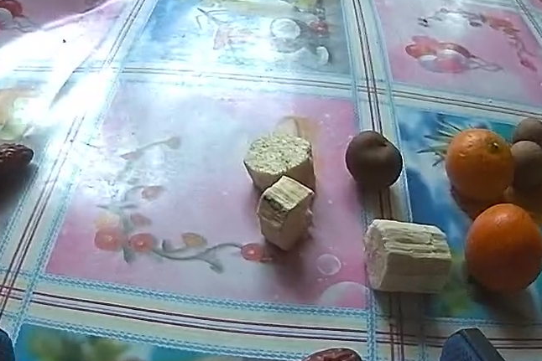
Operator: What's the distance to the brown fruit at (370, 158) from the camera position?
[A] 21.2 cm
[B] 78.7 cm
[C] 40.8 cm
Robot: [A]
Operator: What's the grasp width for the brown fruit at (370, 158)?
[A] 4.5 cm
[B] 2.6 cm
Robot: [B]
